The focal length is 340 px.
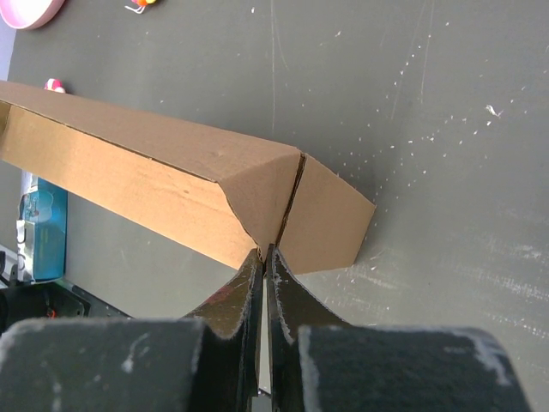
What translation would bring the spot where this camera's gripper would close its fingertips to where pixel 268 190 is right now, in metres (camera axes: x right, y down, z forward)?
(0.001, -0.028, 0.001)

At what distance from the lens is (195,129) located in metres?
0.196

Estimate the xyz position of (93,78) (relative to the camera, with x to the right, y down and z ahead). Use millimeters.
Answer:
(-275, -197, 504)

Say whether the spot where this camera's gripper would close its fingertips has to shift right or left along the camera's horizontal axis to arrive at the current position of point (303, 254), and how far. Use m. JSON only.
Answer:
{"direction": "right", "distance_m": 0.021}

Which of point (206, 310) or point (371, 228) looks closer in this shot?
point (206, 310)

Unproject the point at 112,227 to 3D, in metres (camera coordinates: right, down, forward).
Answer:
(-0.225, 0.025, 0.466)

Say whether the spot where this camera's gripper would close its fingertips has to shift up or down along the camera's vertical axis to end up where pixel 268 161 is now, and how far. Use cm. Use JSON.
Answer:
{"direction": "up", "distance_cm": 4.1}

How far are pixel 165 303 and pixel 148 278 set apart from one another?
41 millimetres

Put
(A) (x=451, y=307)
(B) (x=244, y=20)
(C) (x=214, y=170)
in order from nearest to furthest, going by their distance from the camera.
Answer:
(C) (x=214, y=170) → (A) (x=451, y=307) → (B) (x=244, y=20)

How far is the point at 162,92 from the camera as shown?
438 millimetres

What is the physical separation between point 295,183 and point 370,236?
0.170m

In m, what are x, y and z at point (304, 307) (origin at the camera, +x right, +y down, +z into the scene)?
(0.007, 0.025, 0.084)

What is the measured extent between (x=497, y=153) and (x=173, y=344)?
31.0 cm

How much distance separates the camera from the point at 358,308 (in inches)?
12.25

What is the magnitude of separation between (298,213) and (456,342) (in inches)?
5.66

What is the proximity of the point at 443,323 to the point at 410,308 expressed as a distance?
0.091 ft

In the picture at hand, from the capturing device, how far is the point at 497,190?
26.8 centimetres

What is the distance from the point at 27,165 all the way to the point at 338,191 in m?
0.226

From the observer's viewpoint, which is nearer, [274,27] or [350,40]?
[350,40]

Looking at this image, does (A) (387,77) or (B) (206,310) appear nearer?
(B) (206,310)

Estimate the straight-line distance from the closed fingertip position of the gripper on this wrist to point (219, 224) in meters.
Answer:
0.028

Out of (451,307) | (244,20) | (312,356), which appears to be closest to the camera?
(312,356)

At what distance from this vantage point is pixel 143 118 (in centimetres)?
21.6

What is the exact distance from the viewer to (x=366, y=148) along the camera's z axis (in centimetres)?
31.6

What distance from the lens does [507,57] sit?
0.884 feet

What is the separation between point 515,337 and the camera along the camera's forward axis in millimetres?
257

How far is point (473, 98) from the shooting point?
27.9 cm
